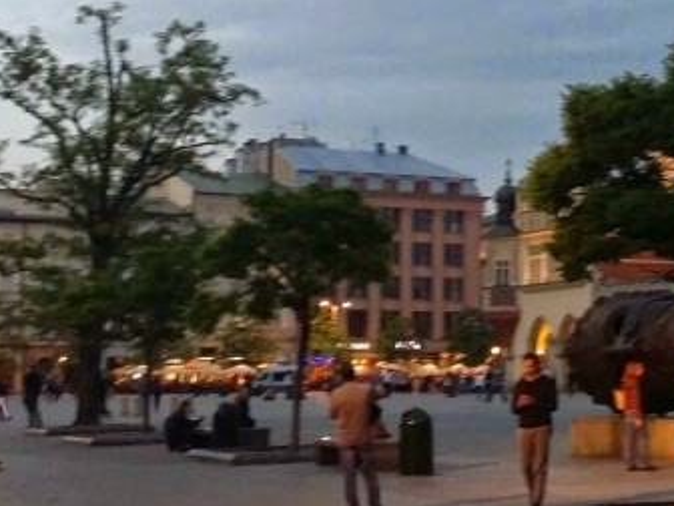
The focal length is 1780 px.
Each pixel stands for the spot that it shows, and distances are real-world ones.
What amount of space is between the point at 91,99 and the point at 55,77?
39.5 inches

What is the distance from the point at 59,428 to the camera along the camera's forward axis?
140 ft

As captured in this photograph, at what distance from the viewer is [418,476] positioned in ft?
83.2

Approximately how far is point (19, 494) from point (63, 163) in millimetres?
20185

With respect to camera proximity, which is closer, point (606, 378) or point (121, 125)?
point (606, 378)

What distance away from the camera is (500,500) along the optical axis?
69.7 ft

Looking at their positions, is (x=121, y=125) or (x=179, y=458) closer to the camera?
(x=179, y=458)

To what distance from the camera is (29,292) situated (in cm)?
4223

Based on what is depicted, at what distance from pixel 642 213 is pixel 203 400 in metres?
62.0

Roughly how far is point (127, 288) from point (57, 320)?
264 centimetres

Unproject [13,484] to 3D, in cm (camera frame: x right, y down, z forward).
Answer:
(-456, 325, 2567)

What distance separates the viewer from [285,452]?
3040 cm

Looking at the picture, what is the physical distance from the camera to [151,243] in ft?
133

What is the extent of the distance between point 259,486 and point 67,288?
16040 millimetres

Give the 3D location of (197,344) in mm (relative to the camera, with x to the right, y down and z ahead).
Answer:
(-3584, 2333, 46509)

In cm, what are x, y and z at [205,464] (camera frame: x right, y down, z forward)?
(-216, 348, 2996)

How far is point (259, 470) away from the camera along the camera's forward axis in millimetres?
27933

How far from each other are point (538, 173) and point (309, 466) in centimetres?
1073

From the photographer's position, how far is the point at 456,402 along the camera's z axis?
72.6 m

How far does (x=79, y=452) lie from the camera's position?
35.0 m
